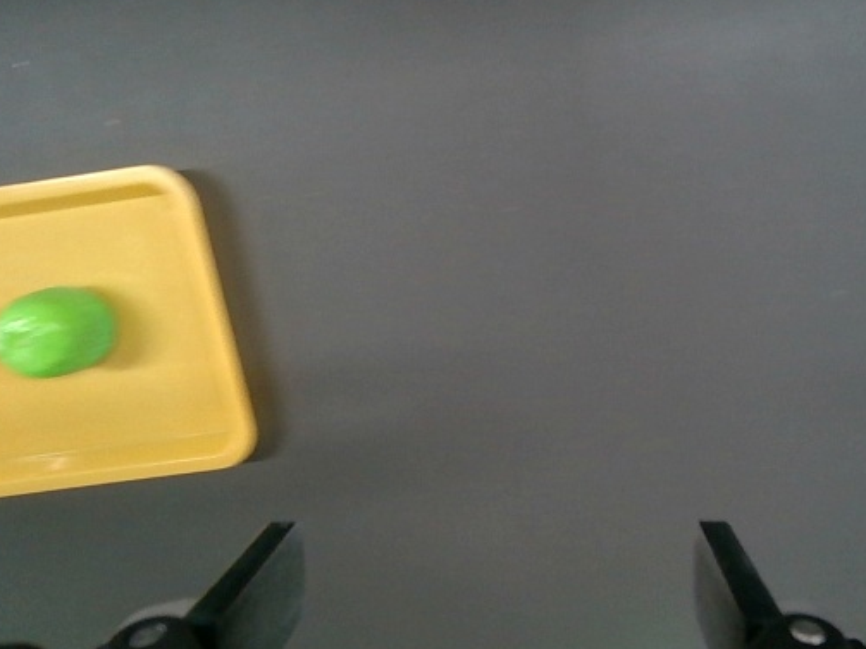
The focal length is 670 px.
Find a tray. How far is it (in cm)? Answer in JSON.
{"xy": [166, 240], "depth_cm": 54.8}
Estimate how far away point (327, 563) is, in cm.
62.5
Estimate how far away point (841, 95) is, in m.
0.526
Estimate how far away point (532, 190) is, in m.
0.545
